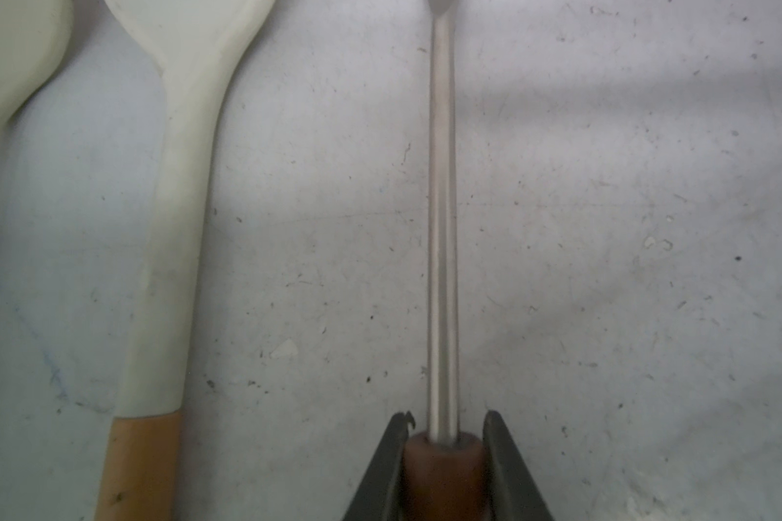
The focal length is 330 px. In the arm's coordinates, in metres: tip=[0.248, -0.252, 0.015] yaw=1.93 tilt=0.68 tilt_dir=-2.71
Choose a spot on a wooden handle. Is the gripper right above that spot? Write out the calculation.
Wooden handle: pixel (139, 471)
Going straight down, the gripper lands at: (435, 426)
Error right in the picture ≈ -0.083 m
Error up in the picture ≈ -0.010 m
Picture right, in the arm's axes = (cos(yaw), sin(yaw)) = (cos(1.93), sin(1.93)) = (-0.352, 0.936)
Picture up, in the arm's axes = (-sin(yaw), cos(yaw)) = (-0.936, -0.352)
Move = error right × picture right + error up × picture up = -0.083 × (-0.352, 0.936) + (-0.010) × (-0.936, -0.352) = (0.039, -0.074) m
Goal = tip + move = (0.248, -0.252) + (0.039, -0.074) = (0.287, -0.326) m
Length of the move = √(0.039² + (-0.074)²) = 0.084 m
Lined up (within 0.02 m)? 0.084 ≥ 0.02, so no
